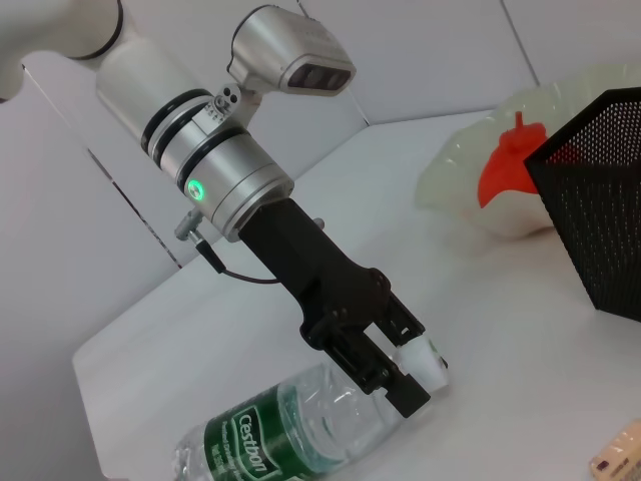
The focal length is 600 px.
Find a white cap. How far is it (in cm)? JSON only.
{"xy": [426, 364], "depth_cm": 35.0}
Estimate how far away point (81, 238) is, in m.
0.882
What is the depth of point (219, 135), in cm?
36.2
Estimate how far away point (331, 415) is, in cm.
36.2
